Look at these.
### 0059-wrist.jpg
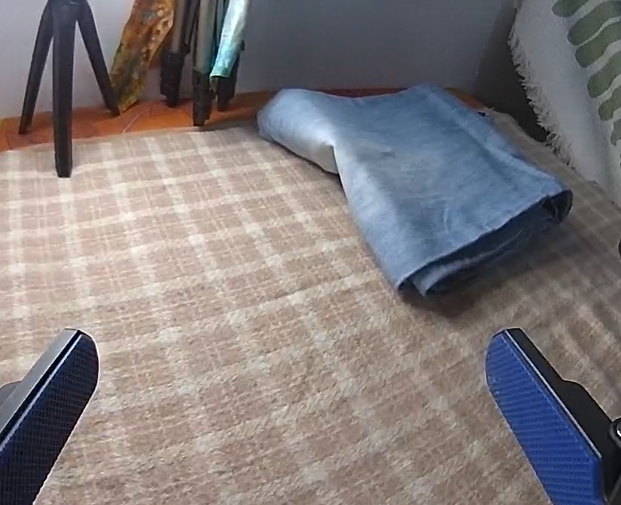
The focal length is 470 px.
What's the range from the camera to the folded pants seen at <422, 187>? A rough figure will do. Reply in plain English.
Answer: Close to 38cm.
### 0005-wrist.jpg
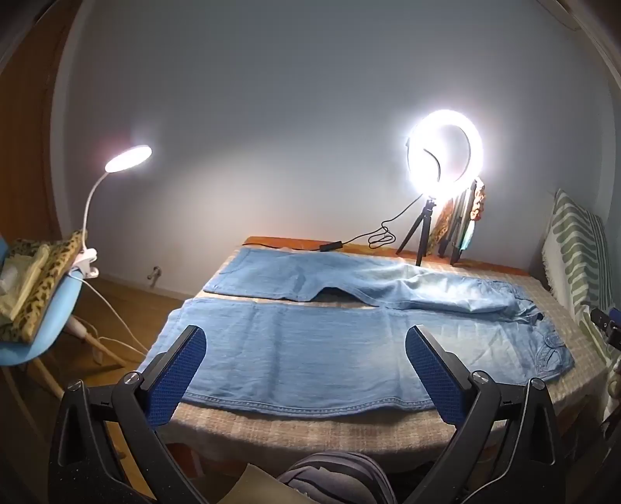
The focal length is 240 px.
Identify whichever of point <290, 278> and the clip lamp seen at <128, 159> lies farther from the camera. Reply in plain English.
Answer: I think point <290, 278>.
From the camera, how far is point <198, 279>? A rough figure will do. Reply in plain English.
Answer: About 89cm from the camera.
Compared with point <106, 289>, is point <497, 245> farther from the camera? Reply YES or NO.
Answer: NO
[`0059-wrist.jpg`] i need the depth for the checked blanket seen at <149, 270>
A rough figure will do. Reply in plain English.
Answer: I'd say 30cm.
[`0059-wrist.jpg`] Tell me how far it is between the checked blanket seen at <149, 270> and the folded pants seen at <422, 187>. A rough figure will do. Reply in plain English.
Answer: Best guess: 23cm.
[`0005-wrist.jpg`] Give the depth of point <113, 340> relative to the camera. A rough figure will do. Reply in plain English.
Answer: 66cm.
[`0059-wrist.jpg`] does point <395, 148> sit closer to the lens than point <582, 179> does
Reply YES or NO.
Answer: YES
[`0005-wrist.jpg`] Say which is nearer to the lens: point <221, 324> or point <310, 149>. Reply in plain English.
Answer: It looks like point <221, 324> is nearer.
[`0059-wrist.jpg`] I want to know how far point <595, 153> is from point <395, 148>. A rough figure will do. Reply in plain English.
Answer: roughly 38cm
